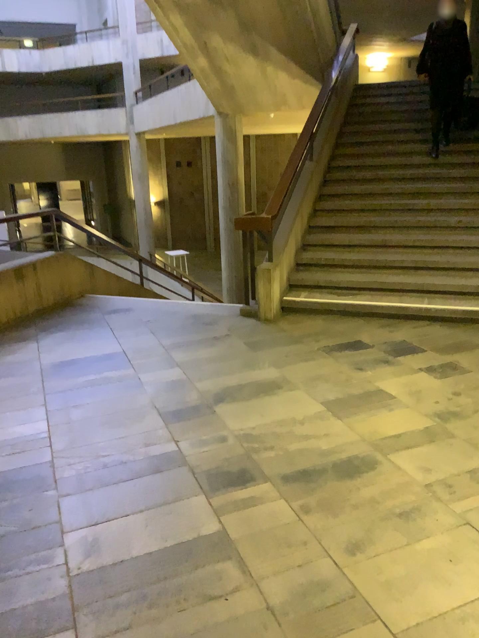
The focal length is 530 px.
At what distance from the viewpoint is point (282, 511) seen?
2203 millimetres

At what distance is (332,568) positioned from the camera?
1893 millimetres

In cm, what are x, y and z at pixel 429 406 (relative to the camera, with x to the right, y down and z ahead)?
(110, 54, 305)

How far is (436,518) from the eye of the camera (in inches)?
84.0

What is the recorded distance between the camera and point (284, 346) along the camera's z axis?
4.05m

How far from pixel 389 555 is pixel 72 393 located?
2.16m

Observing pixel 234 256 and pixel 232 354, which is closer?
pixel 232 354

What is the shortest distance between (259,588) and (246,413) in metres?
1.28

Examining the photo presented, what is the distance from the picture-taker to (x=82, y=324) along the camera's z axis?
186 inches

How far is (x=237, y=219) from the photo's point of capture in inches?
180

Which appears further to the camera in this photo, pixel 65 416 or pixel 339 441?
pixel 65 416

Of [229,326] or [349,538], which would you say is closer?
[349,538]

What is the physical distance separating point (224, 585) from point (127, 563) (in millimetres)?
381

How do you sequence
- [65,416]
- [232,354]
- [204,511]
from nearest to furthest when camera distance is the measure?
[204,511] < [65,416] < [232,354]

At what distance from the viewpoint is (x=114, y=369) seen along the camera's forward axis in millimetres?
3717

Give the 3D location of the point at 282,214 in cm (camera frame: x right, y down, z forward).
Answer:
(40, -91, 490)

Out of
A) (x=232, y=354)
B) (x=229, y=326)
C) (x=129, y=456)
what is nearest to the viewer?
(x=129, y=456)

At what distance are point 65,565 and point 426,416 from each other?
1.99 m

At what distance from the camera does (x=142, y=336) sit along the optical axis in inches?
171

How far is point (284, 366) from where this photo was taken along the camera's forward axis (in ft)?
12.1

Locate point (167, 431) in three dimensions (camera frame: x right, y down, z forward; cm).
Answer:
(-39, 65, 288)

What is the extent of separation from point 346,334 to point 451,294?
1.13 metres

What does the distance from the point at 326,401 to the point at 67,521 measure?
1.60 metres
